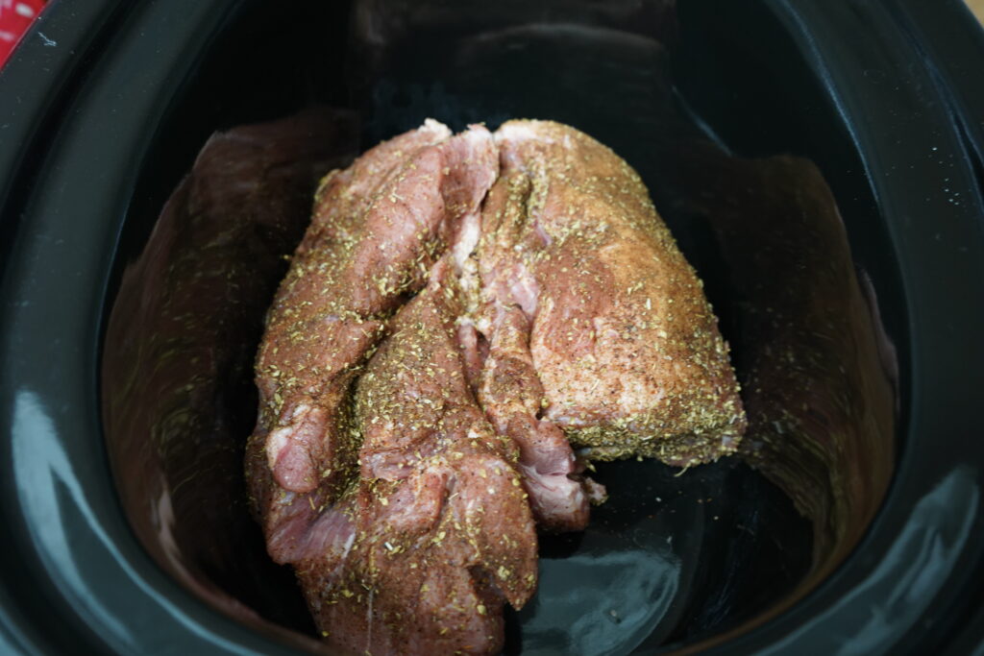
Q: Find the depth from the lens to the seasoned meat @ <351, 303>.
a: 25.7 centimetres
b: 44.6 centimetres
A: b
